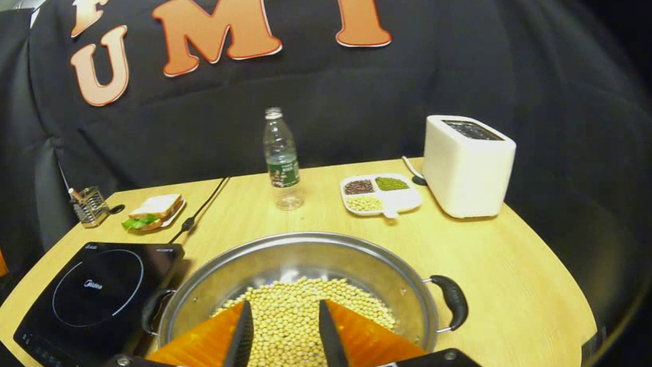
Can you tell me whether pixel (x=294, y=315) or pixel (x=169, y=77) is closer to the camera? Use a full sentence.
For pixel (x=294, y=315) versus pixel (x=169, y=77), closer to the camera is pixel (x=294, y=315).
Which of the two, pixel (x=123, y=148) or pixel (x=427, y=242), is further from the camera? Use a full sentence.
Depth comparison of pixel (x=123, y=148) and pixel (x=427, y=242): the farther is pixel (x=123, y=148).
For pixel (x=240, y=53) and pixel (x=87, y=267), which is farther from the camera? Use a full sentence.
In terms of distance to the camera, between pixel (x=240, y=53) and pixel (x=87, y=267) the larger belongs to pixel (x=240, y=53).
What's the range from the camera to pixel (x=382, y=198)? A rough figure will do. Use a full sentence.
As far as I can tell, pixel (x=382, y=198) is 489 mm from the camera.
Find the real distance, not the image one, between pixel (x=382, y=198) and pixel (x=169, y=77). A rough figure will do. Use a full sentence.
In the real scene, pixel (x=382, y=198) and pixel (x=169, y=77) are separated by 650 mm, point to point.
